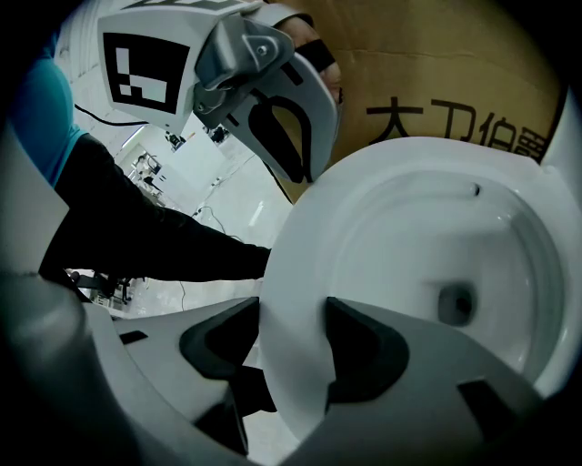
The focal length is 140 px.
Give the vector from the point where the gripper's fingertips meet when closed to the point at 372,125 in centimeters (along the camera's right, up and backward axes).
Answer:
(11.9, 20.2, -4.2)

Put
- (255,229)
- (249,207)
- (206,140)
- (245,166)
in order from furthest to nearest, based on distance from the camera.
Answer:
(206,140)
(245,166)
(249,207)
(255,229)

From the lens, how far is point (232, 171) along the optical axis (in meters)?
1.400

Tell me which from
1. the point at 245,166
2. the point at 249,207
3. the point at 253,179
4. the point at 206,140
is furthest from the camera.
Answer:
the point at 206,140

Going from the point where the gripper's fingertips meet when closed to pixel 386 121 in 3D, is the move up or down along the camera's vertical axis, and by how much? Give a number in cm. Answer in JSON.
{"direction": "up", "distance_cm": 20.3}

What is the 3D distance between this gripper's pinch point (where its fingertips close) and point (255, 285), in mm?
546

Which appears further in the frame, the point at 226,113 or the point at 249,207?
the point at 249,207

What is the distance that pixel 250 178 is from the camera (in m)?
1.120

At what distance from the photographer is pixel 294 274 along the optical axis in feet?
0.351

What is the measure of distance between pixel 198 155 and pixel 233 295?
6.698ft

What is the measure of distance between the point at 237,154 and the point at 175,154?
89.4 centimetres

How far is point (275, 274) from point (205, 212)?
136.6cm

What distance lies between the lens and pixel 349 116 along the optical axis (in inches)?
5.90

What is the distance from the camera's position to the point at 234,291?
1.994 feet

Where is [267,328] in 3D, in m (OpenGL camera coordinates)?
(-0.018, -0.071, -0.086)

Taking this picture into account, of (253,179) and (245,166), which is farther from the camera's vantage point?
(245,166)

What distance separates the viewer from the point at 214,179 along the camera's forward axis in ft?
4.982

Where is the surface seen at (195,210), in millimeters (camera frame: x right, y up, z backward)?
(-1062, 220, -1311)

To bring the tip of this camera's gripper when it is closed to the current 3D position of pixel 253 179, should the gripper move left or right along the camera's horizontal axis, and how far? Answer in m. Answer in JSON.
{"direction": "left", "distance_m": 0.326}

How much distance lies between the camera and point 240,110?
8.2 cm

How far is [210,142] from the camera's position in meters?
1.725

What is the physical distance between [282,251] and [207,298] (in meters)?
0.808

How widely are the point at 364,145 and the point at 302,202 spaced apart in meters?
0.155

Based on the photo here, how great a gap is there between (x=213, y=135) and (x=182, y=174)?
1826 millimetres

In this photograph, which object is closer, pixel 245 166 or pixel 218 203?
pixel 218 203

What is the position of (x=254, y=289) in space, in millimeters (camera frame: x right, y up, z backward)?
(-173, -265, -573)

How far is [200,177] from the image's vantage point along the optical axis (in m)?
1.641
